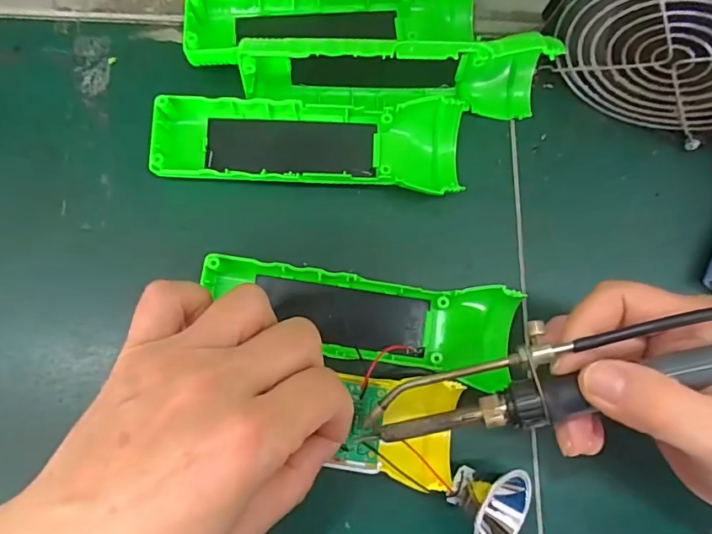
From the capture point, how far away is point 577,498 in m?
0.261

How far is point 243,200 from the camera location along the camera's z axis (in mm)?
269

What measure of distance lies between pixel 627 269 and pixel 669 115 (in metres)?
0.088

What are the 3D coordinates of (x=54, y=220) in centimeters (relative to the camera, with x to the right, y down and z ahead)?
(-15.9, -2.5, 25.8)

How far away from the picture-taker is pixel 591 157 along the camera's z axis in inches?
11.45

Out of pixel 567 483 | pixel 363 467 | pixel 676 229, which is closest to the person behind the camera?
pixel 363 467

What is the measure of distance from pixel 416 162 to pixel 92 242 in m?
0.180

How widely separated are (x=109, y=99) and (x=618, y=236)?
30.3 centimetres

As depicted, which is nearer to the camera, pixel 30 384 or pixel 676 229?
pixel 30 384

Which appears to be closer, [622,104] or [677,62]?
[677,62]

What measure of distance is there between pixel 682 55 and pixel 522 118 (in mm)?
80

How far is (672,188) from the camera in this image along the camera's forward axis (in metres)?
0.289

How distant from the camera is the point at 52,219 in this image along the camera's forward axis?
25.8 cm

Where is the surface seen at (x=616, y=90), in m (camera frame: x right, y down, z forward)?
(0.145, -0.098, 0.273)

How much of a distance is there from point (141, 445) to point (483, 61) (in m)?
0.229

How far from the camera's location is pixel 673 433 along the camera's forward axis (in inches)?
6.85

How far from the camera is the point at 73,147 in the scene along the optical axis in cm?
26.8

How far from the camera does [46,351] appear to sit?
24.9 centimetres

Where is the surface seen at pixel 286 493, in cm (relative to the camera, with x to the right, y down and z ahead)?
(-2.7, 8.8, 19.1)

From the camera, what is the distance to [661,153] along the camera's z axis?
0.956 ft

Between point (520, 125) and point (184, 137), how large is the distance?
19.1 cm

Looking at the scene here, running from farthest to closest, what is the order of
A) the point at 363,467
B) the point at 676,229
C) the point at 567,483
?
the point at 676,229 → the point at 567,483 → the point at 363,467

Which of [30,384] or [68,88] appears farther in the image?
[68,88]
